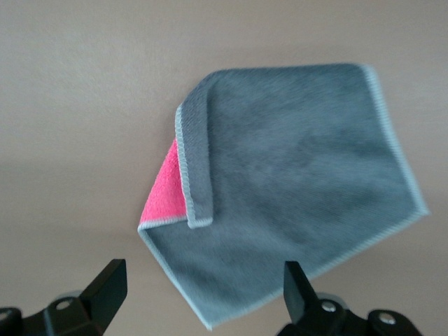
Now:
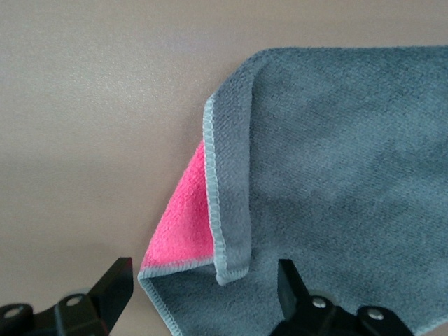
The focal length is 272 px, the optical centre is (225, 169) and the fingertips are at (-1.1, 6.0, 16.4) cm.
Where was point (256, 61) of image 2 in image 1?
[209, 80]
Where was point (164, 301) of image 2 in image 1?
[156, 246]
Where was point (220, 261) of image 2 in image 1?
[190, 214]
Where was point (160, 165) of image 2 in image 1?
[149, 153]
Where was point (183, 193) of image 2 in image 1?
[165, 171]
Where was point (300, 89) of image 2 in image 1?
[242, 96]
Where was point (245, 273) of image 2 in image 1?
[209, 222]
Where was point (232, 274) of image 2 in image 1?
[199, 222]
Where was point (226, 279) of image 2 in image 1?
[195, 225]
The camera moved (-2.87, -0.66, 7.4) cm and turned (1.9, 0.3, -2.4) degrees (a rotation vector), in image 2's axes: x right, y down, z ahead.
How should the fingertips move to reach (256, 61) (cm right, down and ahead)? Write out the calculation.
Match in image 1: (209, 80)
Lens distortion: small
Without the rotation = (209, 80) rotated by (-1.9, -0.3, 2.4) degrees = (211, 89)
Shift in x = 211 - 256 = -45 px
Pixels from centre = 211 - 225 = -14 px
Depth = (focal length * move right - pixels from centre * move ahead) / shift = (272 * (-2.87) - (-14) * 7.4) / (-45) = (-780.64 - (-103.6)) / (-45) = -677.04 / (-45) = 15.0 cm
Right of the camera = (x - centre x) * depth / focal length = (256 - 225) * 15.0 / 272 = 1.7 cm
Down from the camera = (y - centre y) * depth / focal length = (61 - 169) * 15.0 / 272 = -6.0 cm
Offset = (right, down, depth) - fingertips = (1.7, -6.0, 15.0) - (-1.1, 6.0, 16.4) = (2.8, -12.0, -1.4) cm
Between the fingers? no
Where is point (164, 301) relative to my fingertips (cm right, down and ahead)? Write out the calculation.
Match in image 1: (156, 246)
Lens distortion: small
Without the rotation = (156, 246) rotated by (-1.9, -0.3, 2.4) degrees = (150, 253)
Shift in y = 253 - 301 = -48 px
Pixels from centre = 253 - 169 = 84 px
Depth = (focal length * move down - pixels from centre * move ahead) / shift = (272 * (-0.66) - 84 * 7.4) / (-48) = (-179.52 - 621.6) / (-48) = -801.12 / (-48) = 16.7 cm
Right of the camera = (x - centre x) * depth / focal length = (164 - 225) * 16.7 / 272 = -3.7 cm
Down from the camera = (y - centre y) * depth / focal length = (301 - 169) * 16.7 / 272 = 8.1 cm
Offset = (right, down, depth) - fingertips = (-3.7, 8.1, 16.7) - (-1.1, 6.0, 16.4) = (-2.6, 2.1, 0.3) cm
Between the fingers? no
